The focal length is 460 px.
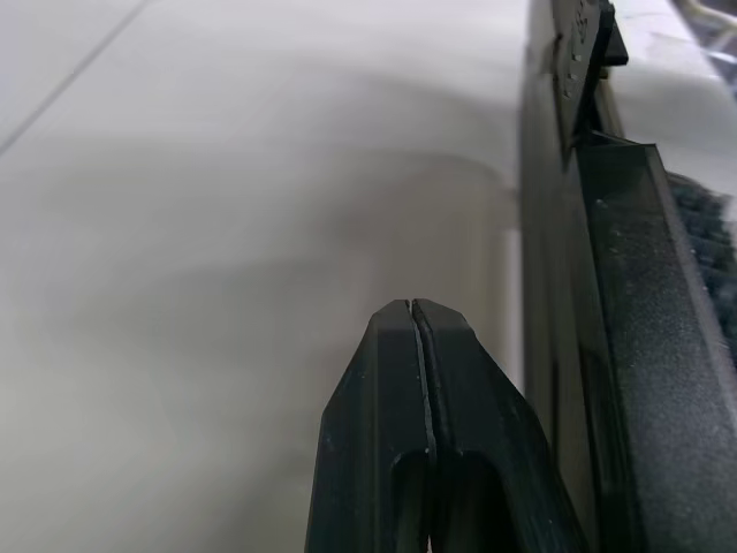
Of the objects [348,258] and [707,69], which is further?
[707,69]

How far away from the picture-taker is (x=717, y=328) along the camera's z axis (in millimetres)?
70

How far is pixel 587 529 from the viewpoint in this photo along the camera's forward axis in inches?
2.47

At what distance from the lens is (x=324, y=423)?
0.206 feet

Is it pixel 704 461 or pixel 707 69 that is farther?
pixel 707 69

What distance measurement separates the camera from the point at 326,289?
14.7 cm

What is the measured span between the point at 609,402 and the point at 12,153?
20.4cm

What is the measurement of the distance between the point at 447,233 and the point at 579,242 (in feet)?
0.295

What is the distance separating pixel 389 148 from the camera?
19.9cm

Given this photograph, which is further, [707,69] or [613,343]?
[707,69]

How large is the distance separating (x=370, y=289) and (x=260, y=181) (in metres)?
0.062

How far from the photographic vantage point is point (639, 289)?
72 mm

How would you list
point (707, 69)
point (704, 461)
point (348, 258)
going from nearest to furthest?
point (704, 461), point (348, 258), point (707, 69)

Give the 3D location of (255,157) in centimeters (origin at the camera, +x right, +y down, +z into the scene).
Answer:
(-4.5, -4.9, 18.1)

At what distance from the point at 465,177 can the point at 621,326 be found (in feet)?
0.454

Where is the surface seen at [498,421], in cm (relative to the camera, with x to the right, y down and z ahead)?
(1.7, 1.9, 6.1)

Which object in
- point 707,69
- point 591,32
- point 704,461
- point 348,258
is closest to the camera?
point 704,461

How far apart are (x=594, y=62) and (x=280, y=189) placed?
11.3 cm

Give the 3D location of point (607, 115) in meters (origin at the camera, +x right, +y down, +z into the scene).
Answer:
(0.055, -0.038, 0.104)

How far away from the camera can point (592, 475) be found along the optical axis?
64 mm

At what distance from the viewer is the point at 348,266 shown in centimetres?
15.5

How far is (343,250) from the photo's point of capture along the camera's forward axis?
159 mm

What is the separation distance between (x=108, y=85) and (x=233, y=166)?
7.7 centimetres
